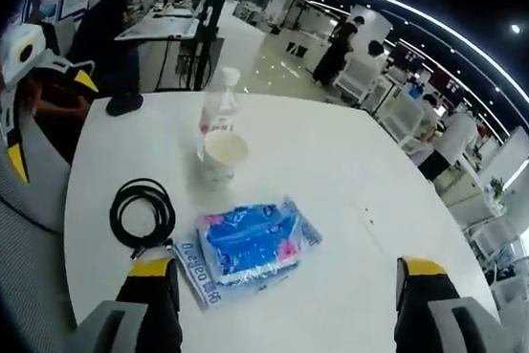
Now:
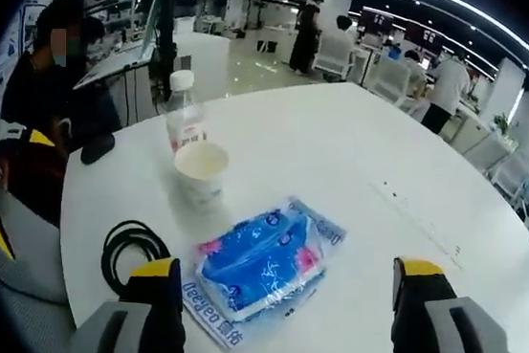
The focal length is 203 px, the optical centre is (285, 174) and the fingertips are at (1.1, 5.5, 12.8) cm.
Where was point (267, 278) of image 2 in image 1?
[252, 256]
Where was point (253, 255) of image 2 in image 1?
[246, 235]
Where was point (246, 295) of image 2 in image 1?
[232, 264]
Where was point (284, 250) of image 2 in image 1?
[271, 237]
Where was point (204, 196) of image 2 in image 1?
[218, 176]
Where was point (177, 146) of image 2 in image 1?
[207, 130]
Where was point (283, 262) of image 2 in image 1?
[268, 247]
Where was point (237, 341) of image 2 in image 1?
[215, 301]
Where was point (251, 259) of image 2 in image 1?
[244, 237]
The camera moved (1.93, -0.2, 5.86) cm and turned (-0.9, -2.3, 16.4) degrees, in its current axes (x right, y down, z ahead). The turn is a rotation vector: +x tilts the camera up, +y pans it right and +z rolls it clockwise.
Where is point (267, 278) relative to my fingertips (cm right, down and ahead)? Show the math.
In image 1: (252, 256)
Lens distortion: too large to triangulate
Depth ≈ 19.4 cm
Right of the camera ≈ -2.0 cm
Down from the camera ≈ 11.1 cm
From the fingertips = (right, down, depth) - fingertips = (-2.0, 11.1, 19.4) - (1.1, 5.5, 12.8) = (-3.1, 5.6, 6.6) cm
Would closing now pinch that exact spot? no
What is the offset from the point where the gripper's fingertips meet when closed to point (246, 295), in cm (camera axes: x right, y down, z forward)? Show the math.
In image 1: (232, 264)
Lens distortion: too large to triangulate
Depth ≈ 17.8 cm
Right of the camera ≈ -4.0 cm
Down from the camera ≈ 12.4 cm
From the fingertips = (right, down, depth) - fingertips = (-4.0, 12.4, 17.8) - (1.1, 5.5, 12.8) = (-5.1, 6.9, 5.0) cm
Would closing now pinch that exact spot? no
